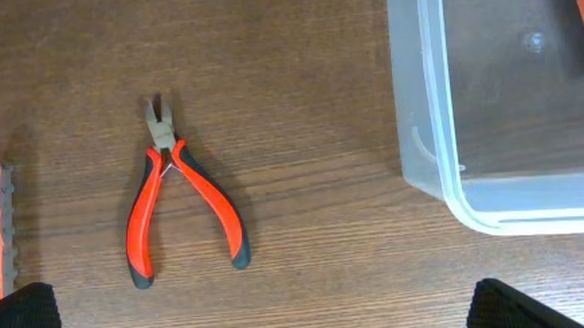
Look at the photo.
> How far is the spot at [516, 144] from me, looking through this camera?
267 mm.
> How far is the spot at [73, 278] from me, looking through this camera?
259 mm.
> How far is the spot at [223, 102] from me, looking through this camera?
261 mm.
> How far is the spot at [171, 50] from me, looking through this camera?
259 mm.
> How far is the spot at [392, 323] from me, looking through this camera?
266 mm.
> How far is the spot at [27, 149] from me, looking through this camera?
257 mm.
